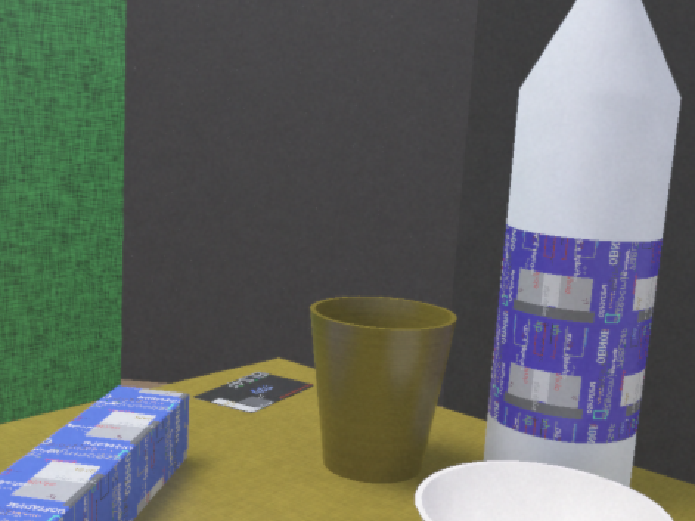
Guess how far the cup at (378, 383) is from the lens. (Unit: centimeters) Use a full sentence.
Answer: Along the camera's viewing axis, the cup at (378, 383) is 52.4 centimetres out.
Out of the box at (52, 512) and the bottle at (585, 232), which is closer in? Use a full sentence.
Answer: Of the box at (52, 512) and the bottle at (585, 232), the shallower in depth is the box.
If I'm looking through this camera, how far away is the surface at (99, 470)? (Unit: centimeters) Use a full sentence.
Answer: The surface at (99, 470) appears at a camera distance of 43.5 centimetres.
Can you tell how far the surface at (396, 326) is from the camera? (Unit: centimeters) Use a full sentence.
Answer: In this image, the depth of the surface at (396, 326) is roughly 59.8 centimetres.
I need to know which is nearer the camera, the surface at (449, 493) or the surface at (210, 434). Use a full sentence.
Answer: Of the surface at (449, 493) and the surface at (210, 434), the camera is closer to the surface at (449, 493).
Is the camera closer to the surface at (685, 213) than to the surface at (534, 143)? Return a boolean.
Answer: false
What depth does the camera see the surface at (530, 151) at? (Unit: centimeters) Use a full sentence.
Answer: The distance between the camera and the surface at (530, 151) comes out to 51.5 centimetres.
